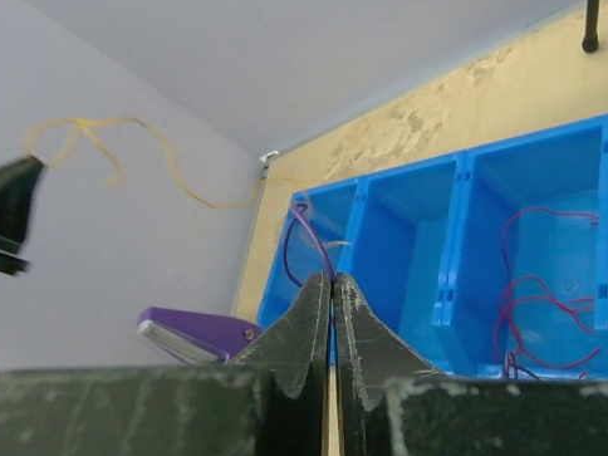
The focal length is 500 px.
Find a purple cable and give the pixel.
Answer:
(324, 254)

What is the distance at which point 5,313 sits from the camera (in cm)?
76.0

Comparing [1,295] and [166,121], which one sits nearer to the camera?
[1,295]

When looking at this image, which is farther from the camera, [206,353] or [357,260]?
[206,353]

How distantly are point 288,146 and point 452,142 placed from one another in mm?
458

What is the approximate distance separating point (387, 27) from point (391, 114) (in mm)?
146

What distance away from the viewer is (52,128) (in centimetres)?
87.0

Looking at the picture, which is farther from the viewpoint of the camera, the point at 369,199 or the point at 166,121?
the point at 166,121

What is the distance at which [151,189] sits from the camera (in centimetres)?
97.0

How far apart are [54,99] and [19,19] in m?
0.15

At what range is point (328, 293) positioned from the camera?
12.4 cm

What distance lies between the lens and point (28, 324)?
0.78 meters

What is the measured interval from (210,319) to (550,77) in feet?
2.02

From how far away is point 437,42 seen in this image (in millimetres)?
788

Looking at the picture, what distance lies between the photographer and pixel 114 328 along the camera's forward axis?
2.826 feet

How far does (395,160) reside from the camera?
796 mm

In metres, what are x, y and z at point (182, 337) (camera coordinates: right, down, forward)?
(-0.181, 0.164, 0.755)

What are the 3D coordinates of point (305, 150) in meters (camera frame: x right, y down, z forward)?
(0.005, -0.160, 1.019)
